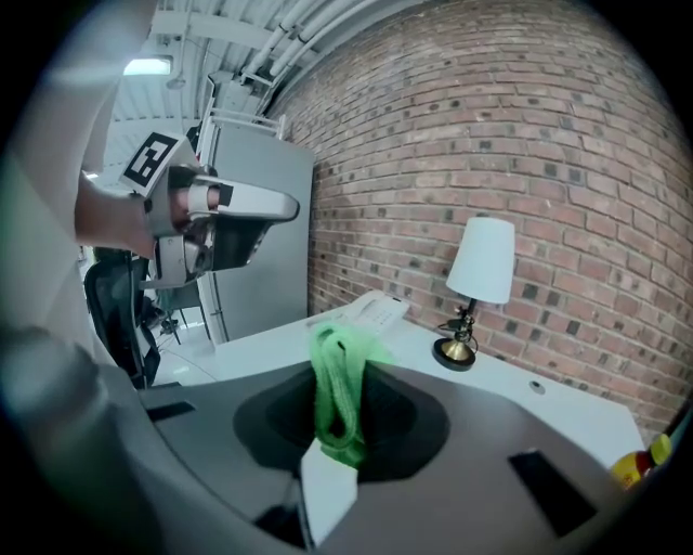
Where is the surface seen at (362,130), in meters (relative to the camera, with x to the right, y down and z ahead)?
(0.067, -0.696, 0.616)

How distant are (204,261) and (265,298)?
2.425 feet

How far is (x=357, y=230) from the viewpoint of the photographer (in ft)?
2.414

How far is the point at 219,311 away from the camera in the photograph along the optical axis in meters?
0.636

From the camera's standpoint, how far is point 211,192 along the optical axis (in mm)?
112

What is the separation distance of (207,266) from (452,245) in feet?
1.950

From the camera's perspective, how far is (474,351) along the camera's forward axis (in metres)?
0.421

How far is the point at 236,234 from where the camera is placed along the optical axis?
0.159m

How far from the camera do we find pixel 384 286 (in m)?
0.679

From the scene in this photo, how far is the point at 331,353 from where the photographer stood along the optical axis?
0.086m

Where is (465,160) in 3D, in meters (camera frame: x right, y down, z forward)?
(0.368, -0.367, 0.382)

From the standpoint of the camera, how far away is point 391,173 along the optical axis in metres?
0.569

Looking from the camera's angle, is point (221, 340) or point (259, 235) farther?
point (221, 340)

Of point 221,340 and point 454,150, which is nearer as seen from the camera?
point 454,150

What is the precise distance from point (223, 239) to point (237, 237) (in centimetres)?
1.6

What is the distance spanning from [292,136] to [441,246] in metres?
1.402

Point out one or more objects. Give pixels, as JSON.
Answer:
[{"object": "cloth", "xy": [337, 374]}]

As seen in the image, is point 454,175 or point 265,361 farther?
point 454,175
